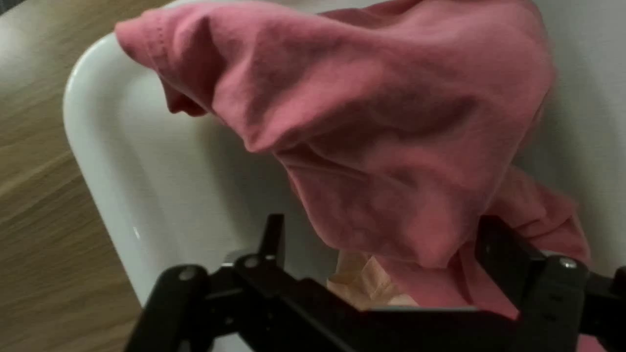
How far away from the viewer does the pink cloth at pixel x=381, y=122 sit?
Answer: 138 mm
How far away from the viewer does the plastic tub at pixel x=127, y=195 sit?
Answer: 167 mm
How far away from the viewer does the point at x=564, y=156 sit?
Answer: 230 mm
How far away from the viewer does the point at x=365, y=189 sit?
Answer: 170 mm
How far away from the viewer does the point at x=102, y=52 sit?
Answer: 153 mm
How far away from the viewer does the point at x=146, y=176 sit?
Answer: 183 mm
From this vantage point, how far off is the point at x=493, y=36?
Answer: 139 mm
